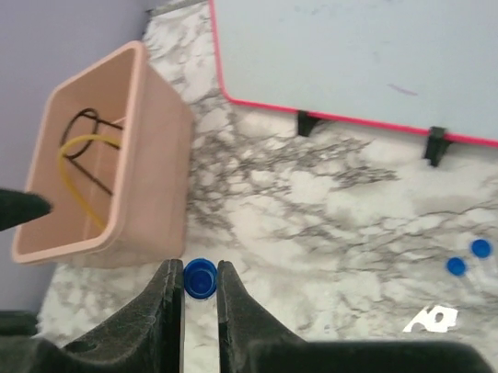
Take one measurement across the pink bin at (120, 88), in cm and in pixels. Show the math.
True span ≈ 22.9 cm
Opposite edges: (35, 149), (188, 160)
Span in the image = sqrt((188 - 35)^2 + (160 - 149)^2) = 153 px
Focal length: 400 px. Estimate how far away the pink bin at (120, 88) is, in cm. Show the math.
Depth = focal length * true span / span in the image = 400 * 22.9 / 153 = 59.9 cm
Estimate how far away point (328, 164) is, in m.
0.464
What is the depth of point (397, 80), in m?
0.379
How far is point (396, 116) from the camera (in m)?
0.394
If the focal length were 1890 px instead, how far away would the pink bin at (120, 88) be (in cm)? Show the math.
Depth = focal length * true span / span in the image = 1890 * 22.9 / 153 = 282.9 cm
